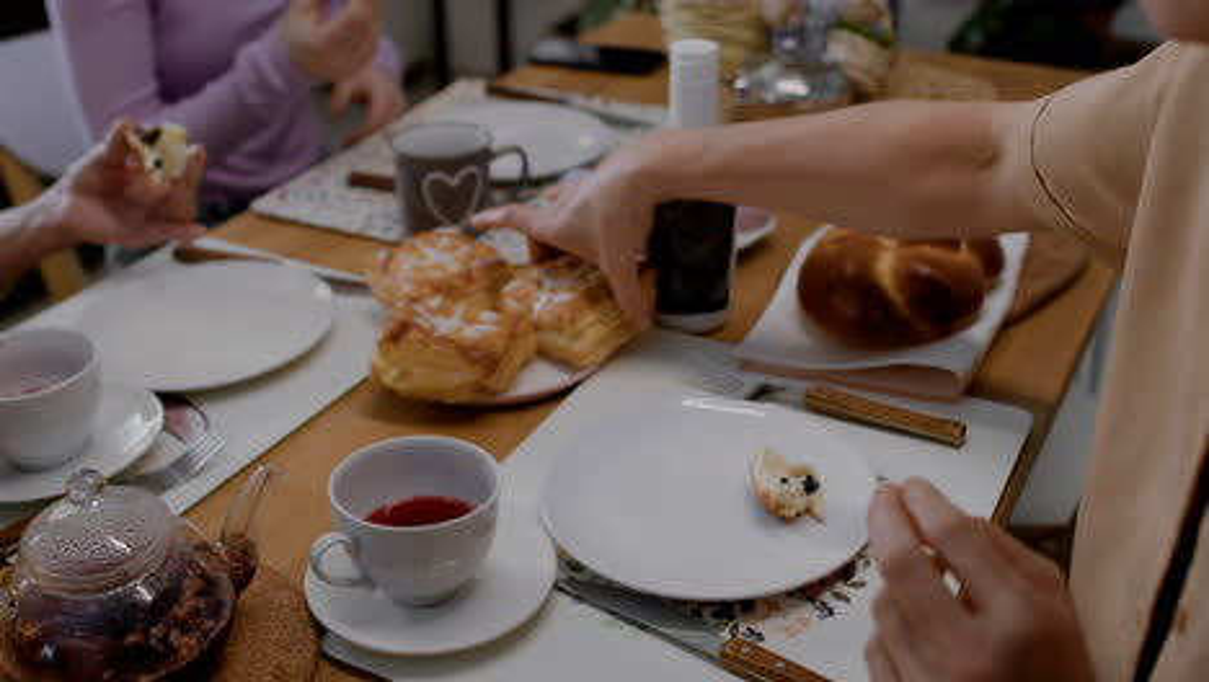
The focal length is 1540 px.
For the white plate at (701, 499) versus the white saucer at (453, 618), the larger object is the white plate.
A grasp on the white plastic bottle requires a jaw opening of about 0.06 m.
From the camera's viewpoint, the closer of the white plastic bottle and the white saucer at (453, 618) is the white saucer.
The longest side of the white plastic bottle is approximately 0.24 m.
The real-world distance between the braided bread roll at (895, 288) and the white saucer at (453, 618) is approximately 0.47 m.
